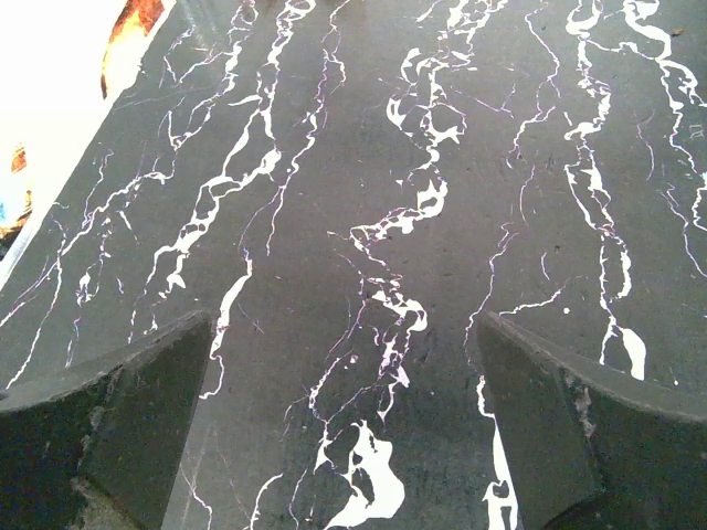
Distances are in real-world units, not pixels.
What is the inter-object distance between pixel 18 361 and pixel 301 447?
166mm

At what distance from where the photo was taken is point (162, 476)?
0.113 m

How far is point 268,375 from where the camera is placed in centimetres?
21.2

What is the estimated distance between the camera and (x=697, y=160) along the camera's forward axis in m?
0.239

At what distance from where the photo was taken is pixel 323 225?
25.0cm

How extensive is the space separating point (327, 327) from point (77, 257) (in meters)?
0.164

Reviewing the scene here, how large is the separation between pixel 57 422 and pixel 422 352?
0.528 feet

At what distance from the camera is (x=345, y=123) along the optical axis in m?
0.288

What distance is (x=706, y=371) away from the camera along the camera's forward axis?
188mm

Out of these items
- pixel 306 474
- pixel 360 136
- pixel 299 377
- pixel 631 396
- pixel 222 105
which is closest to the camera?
pixel 631 396

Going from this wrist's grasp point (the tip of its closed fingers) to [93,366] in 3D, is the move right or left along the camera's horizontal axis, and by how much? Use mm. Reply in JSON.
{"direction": "left", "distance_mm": 55}

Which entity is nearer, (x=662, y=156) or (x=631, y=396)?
(x=631, y=396)

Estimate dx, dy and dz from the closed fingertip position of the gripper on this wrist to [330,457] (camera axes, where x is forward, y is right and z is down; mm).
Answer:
(41, -6, 65)

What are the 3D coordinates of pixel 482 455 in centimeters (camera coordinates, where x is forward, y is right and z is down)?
(18.4, 5.9, 8.0)

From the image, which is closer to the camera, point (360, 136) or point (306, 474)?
point (306, 474)

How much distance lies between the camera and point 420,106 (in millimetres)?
286

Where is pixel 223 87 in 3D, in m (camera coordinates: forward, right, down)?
(0.322, -0.091, -0.136)

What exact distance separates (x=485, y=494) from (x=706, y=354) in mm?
118

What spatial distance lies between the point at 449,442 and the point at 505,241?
0.108m

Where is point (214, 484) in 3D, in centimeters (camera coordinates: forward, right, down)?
(19.1, -5.8, 9.6)

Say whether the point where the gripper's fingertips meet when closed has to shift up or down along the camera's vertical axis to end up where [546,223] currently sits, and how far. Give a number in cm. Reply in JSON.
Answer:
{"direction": "up", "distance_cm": 4.3}

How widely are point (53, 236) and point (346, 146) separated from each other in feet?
0.641

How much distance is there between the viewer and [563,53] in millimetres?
293

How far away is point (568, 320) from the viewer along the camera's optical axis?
8.12 inches

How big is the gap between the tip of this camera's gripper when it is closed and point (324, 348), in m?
0.070

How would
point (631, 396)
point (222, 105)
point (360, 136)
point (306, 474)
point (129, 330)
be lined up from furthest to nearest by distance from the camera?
point (222, 105) > point (360, 136) > point (129, 330) > point (306, 474) > point (631, 396)
